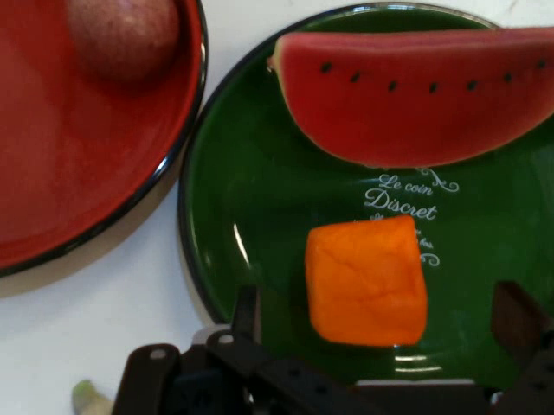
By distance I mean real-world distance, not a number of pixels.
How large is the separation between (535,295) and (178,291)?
0.607 ft

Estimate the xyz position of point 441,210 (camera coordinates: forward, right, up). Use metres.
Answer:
(0.287, 0.090, -0.002)

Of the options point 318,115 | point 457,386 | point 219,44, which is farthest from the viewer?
point 219,44

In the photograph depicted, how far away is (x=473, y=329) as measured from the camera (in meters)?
0.266

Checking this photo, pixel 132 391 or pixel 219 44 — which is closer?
pixel 132 391

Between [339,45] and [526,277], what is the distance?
0.512 feet

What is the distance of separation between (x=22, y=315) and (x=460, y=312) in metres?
0.227

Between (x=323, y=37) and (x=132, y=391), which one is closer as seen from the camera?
(x=132, y=391)

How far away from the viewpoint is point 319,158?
297 millimetres

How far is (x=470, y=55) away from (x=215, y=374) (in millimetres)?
184

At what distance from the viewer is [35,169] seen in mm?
301

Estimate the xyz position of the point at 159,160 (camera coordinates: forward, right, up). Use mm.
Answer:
(269, -60, 24)

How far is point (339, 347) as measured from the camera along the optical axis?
0.262 m

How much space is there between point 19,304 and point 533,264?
0.271m

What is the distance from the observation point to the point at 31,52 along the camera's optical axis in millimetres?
325

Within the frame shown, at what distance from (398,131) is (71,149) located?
18.5 centimetres

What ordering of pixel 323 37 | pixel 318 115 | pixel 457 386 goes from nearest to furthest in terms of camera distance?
pixel 457 386 < pixel 323 37 < pixel 318 115

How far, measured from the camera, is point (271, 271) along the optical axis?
0.275 meters

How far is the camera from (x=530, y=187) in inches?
11.39

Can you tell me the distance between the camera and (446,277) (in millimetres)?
275

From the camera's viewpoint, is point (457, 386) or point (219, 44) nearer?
point (457, 386)

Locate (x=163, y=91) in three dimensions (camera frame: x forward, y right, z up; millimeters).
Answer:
(311, -68, 69)

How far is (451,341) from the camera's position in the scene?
26.4cm
